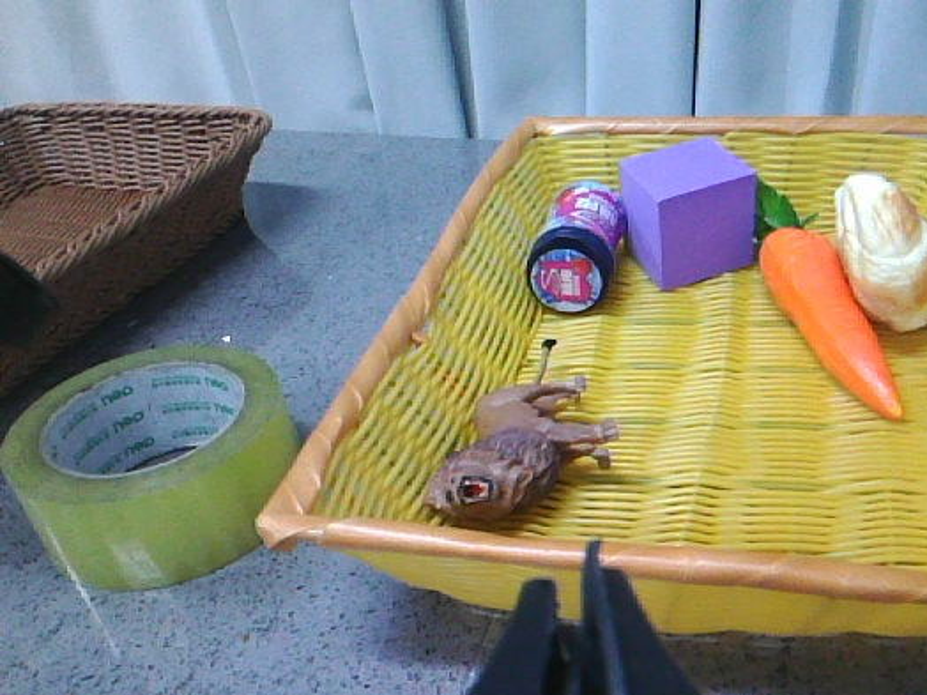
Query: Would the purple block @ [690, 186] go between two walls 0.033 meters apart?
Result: no
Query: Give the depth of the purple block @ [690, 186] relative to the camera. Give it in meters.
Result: The depth is 0.477 meters.
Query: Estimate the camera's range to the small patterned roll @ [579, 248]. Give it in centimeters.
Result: Depth: 46.7 centimeters.
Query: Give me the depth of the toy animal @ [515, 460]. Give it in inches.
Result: Close to 13.4 inches.
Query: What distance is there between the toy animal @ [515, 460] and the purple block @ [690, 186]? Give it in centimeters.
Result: About 21.7 centimeters apart.
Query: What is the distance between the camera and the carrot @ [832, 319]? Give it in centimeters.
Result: Estimated at 42.8 centimeters.
